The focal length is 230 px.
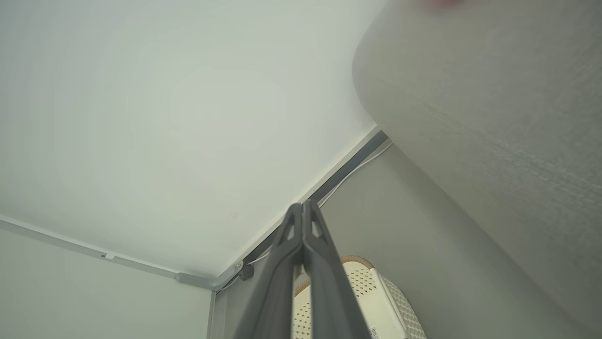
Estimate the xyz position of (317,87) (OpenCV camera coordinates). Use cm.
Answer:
(5.1, -28.1, 64.9)

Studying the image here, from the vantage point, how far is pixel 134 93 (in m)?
0.573

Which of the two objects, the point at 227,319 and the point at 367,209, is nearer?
the point at 367,209

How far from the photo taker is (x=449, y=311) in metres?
0.430

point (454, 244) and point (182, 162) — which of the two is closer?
point (454, 244)

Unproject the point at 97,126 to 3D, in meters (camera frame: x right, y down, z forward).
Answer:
(-0.540, -0.163, 0.602)

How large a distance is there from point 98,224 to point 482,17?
107.9cm

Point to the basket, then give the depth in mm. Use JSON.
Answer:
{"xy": [362, 282], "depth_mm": 526}

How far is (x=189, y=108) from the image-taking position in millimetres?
619

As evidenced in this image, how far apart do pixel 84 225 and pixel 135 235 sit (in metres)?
0.157

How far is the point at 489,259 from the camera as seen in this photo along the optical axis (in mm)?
420

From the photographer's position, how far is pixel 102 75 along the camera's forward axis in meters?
0.535

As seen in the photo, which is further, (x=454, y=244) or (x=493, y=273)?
(x=454, y=244)

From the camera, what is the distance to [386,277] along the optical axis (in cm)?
56.0

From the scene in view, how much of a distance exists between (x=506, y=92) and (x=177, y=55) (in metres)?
0.630

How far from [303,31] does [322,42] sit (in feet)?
0.185

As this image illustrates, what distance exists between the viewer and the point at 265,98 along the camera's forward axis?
63.8 cm

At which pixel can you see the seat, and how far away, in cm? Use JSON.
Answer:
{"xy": [494, 118], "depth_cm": 17.9}

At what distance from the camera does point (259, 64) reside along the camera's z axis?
23.06 inches
